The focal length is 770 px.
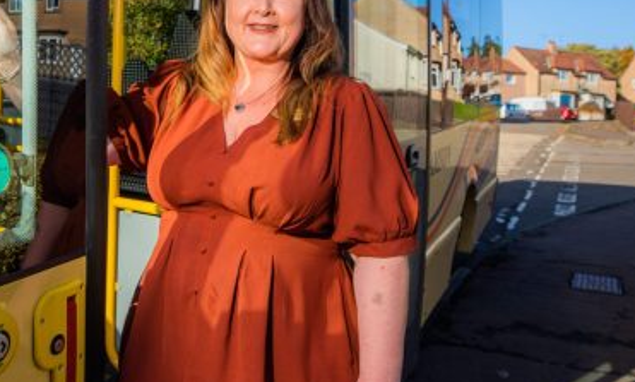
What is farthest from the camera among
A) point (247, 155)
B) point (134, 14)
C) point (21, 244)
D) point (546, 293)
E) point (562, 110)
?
point (562, 110)

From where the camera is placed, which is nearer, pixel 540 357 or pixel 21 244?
pixel 21 244

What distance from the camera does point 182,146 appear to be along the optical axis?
1.90 meters

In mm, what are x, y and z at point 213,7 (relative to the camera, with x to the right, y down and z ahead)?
(-278, -487, 2033)

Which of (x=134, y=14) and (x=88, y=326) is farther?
(x=134, y=14)

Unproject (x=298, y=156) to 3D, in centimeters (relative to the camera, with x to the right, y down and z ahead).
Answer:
(-4, -8, 179)

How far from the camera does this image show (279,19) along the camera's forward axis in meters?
1.92

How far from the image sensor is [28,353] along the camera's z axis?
59.4 inches

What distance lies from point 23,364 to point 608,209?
523 inches

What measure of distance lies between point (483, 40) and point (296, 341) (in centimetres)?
617

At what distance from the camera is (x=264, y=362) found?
1.81 m

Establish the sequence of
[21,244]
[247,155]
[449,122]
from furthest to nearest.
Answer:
[449,122] → [247,155] → [21,244]

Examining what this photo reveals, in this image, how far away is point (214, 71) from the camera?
1990mm

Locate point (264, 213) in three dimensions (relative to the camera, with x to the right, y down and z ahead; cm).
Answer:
(-12, 5, 178)

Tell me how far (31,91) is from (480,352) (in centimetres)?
499

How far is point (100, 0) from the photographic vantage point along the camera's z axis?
160 cm

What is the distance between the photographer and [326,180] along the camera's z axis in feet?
5.98

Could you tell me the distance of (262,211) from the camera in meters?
1.78

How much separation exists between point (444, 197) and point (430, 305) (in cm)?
77

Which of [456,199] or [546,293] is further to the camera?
[546,293]

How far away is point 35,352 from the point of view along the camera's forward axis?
1.52m

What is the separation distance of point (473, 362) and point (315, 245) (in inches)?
164

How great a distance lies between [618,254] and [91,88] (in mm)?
9239
